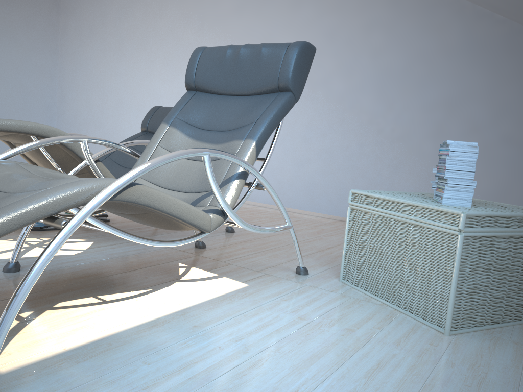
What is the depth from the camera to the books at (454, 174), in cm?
211.9
